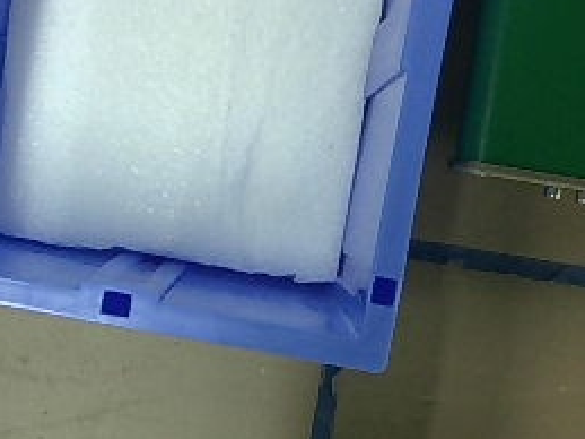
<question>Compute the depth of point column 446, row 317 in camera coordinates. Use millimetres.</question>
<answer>522 millimetres</answer>
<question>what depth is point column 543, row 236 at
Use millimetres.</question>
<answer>522 millimetres</answer>
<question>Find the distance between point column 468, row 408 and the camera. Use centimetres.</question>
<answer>52.4 centimetres</answer>
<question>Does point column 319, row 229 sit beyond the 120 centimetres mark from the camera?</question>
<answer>No</answer>
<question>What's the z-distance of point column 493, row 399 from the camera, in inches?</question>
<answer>20.6 inches</answer>
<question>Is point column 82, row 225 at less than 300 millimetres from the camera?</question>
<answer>No</answer>
